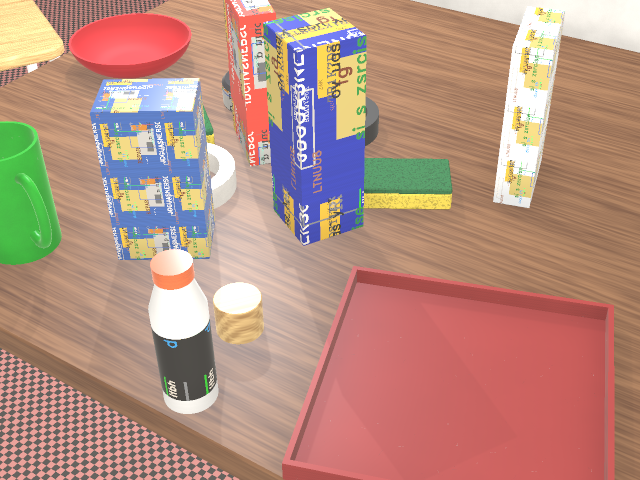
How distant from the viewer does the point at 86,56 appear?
1.168 metres

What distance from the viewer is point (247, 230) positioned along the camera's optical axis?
88.5 cm

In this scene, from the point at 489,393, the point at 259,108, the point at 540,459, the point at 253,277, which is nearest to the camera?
the point at 540,459

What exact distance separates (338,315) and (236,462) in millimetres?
157

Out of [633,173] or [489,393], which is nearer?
[489,393]

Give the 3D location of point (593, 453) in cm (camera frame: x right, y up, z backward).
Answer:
(20.1, -15.7, -65.6)

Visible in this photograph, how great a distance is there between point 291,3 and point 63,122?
0.436 metres

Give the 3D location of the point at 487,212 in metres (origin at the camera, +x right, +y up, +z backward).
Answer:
(0.170, 0.028, -0.903)

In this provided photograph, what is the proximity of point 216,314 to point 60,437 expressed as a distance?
1129 millimetres

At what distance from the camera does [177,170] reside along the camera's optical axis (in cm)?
78.8

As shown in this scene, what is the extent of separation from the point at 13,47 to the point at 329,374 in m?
1.643

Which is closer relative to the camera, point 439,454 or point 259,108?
point 439,454

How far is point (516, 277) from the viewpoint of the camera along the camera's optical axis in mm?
821

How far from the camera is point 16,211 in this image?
0.814 m

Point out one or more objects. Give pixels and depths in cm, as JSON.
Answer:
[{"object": "box", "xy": [249, 75], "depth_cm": 91.2}, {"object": "sponge", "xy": [407, 183], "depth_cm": 90.2}]

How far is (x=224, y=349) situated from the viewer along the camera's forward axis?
2.469ft

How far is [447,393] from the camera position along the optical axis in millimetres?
705

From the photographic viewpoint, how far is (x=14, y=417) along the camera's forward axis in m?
1.787
